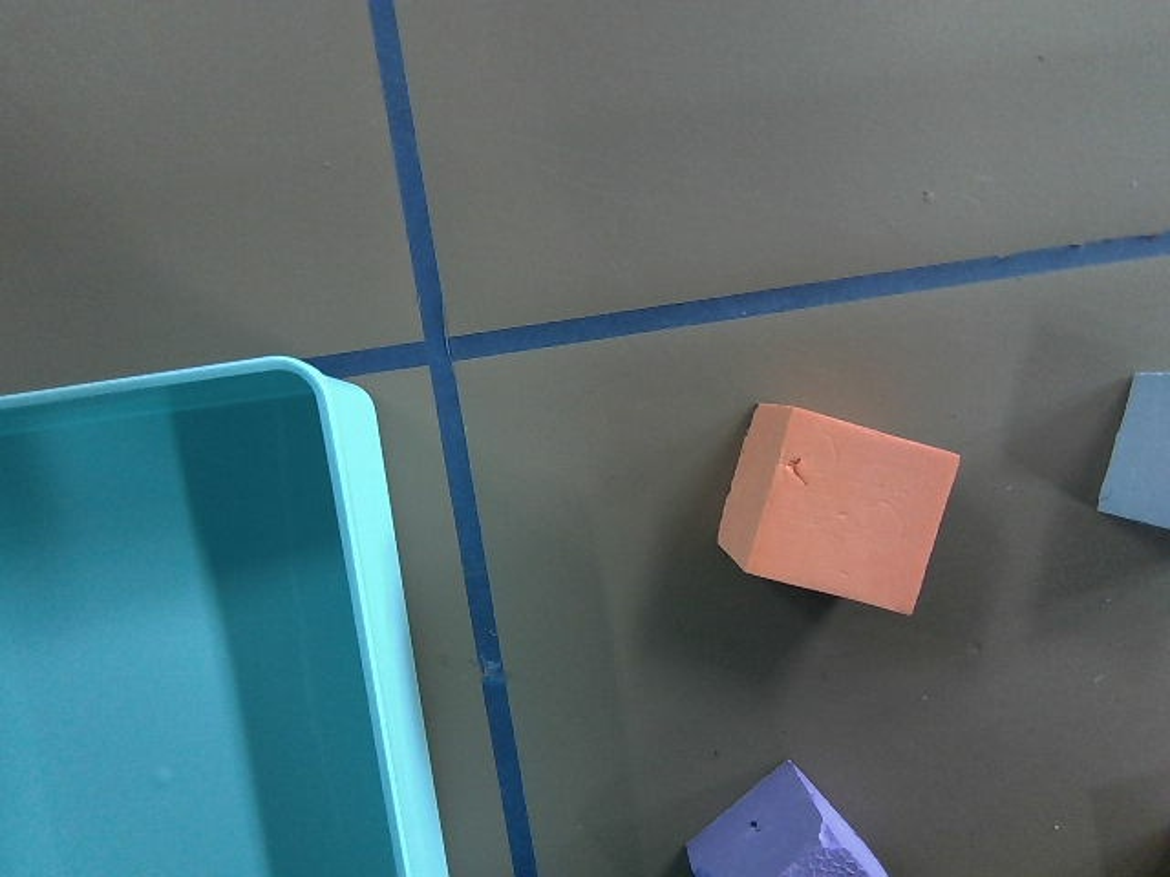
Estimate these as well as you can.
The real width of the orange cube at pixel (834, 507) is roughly 77 mm.
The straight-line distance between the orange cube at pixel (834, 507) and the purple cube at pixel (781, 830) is 134 mm.
